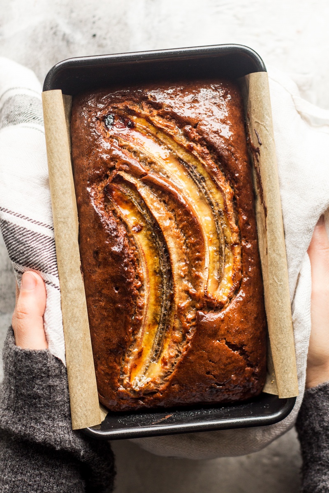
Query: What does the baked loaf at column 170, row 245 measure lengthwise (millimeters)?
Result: 207
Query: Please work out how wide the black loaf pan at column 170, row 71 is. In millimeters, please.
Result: 143
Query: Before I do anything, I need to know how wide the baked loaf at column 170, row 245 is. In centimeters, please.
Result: 11.4
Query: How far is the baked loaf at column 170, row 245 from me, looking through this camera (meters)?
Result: 0.337
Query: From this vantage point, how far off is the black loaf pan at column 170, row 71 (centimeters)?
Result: 34.4
